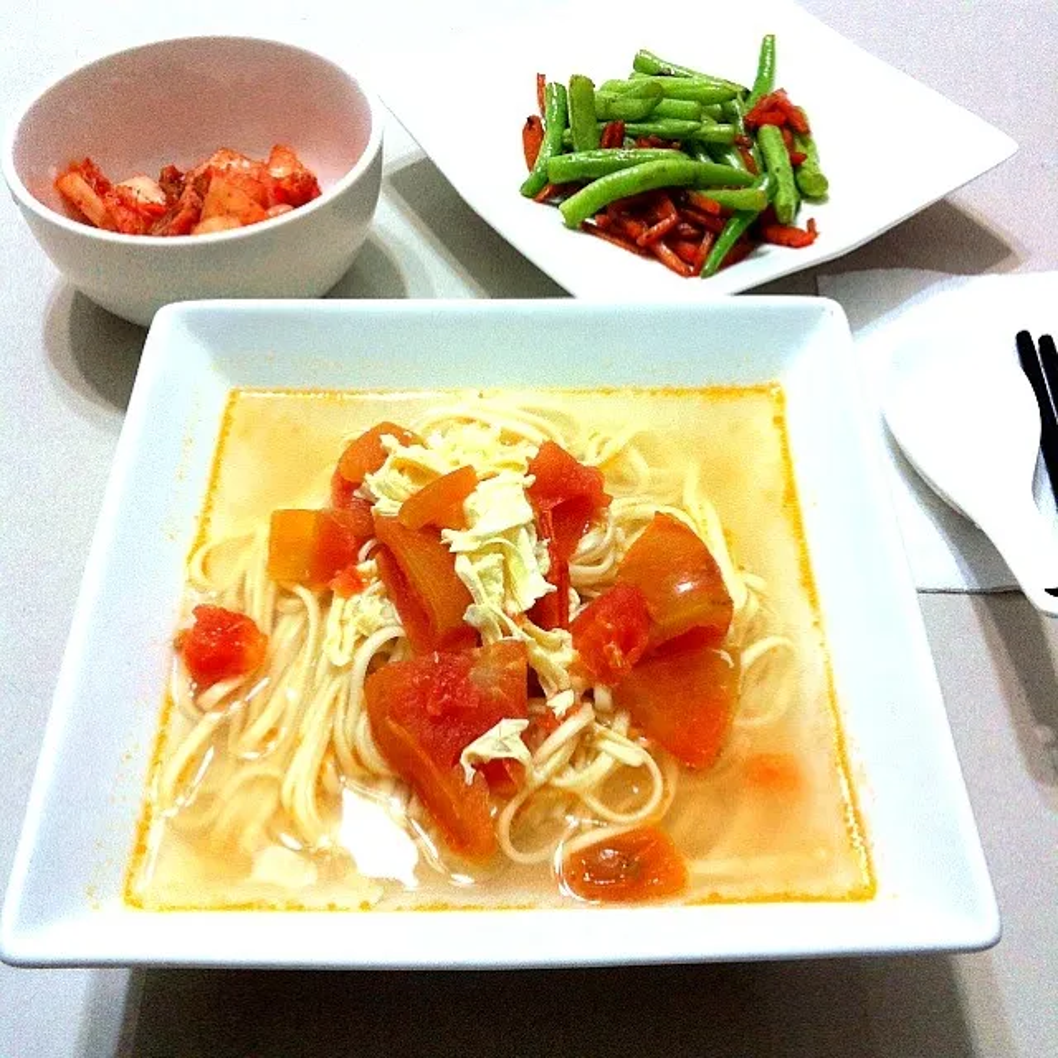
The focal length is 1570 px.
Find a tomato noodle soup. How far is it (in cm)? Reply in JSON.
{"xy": [496, 658], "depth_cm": 38.6}
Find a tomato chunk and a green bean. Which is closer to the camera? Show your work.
Tomato chunk: pixel (447, 728), depth: about 37.8 cm
Green bean: pixel (635, 185), depth: about 52.4 cm
Depths: 37.8 < 52.4
Closer to the camera: tomato chunk
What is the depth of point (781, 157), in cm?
54.0
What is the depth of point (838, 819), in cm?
38.1
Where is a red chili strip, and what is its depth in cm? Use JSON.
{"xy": [614, 240], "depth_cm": 52.5}
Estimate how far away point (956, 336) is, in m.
0.488
